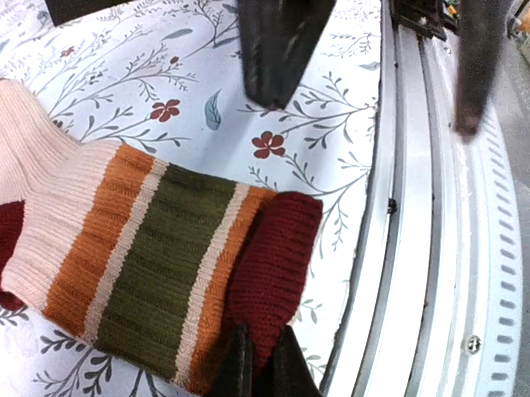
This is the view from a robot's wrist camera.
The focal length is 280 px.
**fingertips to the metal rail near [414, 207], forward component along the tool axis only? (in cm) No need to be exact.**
I'd say 6 cm.

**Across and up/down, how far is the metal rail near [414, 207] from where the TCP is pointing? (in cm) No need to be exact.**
Just 8 cm right and 2 cm up.

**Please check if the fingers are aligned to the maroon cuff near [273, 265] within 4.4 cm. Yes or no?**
yes

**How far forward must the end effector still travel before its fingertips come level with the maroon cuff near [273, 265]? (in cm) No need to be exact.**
1 cm more.

